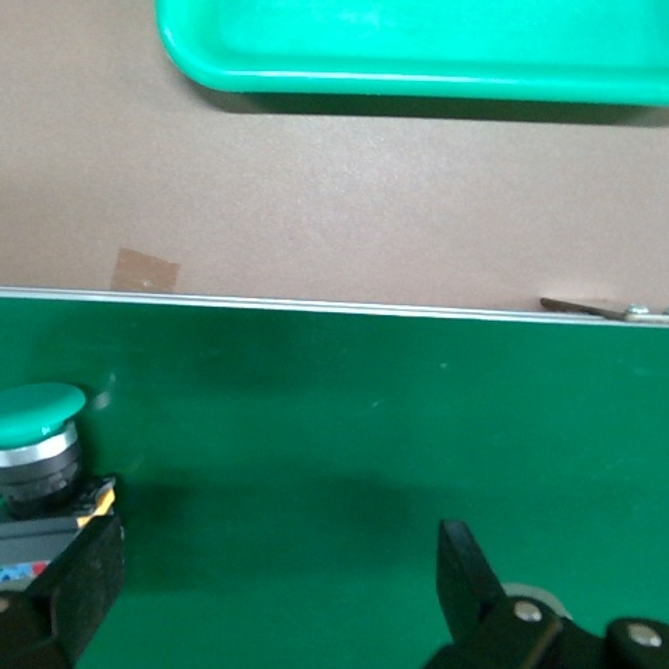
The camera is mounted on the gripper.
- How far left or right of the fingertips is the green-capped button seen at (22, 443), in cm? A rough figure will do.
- 8 centimeters left, more or less.
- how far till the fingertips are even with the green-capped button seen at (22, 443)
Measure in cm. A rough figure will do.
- 1 centimeter or so.
